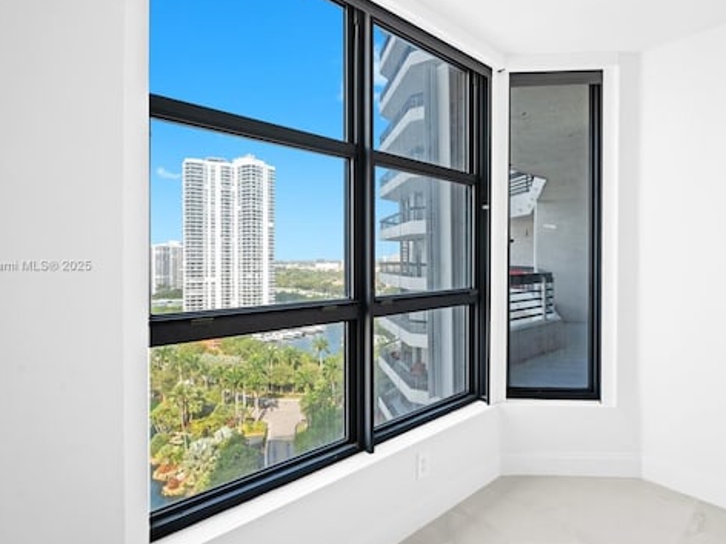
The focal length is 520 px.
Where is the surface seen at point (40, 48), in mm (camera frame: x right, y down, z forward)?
(-727, -507, 1205)

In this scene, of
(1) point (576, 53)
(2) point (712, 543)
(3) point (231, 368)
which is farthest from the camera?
(1) point (576, 53)

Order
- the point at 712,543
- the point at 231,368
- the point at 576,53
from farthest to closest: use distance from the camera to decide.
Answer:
1. the point at 576,53
2. the point at 712,543
3. the point at 231,368

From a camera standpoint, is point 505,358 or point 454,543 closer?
point 454,543

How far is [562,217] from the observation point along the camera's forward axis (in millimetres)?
3040

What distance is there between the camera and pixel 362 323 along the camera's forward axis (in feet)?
7.26

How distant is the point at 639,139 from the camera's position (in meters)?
2.80

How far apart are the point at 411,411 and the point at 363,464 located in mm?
560

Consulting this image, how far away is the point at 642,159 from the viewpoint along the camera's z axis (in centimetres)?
280

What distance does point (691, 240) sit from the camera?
2.62 meters

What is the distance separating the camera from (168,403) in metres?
1.67

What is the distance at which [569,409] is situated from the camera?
2.92 metres

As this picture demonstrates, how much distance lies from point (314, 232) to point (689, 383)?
212 cm

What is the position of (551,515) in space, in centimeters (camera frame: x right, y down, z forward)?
(90, 116, 244)

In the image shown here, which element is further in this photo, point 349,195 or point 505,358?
point 505,358

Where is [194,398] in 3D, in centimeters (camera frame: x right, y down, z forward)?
(-55, 41, 173)

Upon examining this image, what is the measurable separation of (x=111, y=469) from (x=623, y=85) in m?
2.97

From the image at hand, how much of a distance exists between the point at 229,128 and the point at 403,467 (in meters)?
1.56

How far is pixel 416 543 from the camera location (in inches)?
87.6

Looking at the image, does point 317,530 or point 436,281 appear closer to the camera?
point 317,530

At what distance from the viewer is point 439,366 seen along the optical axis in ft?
9.17

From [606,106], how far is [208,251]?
2.38 meters

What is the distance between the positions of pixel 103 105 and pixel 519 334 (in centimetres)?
251
